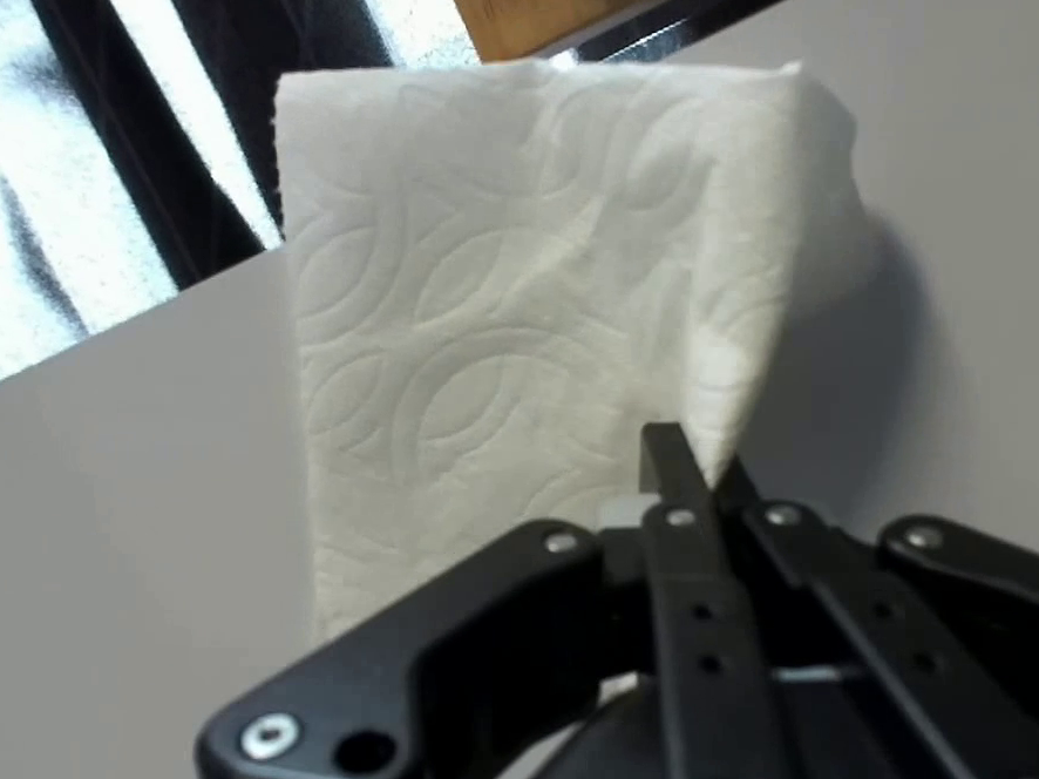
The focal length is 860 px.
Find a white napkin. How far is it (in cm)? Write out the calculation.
Position in the image: (554, 218)
Endpoints: (299, 356), (783, 313)
Size in the image = √((783 - 299)² + (356 - 313)²) = 486 px
Physical size ≈ 9.0 cm
Depth = focal length × physical size / size in the image = 860 × 9.0 / 486 = 15.9 cm
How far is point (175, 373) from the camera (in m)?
0.195
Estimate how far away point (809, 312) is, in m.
0.180
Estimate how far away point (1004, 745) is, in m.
0.075
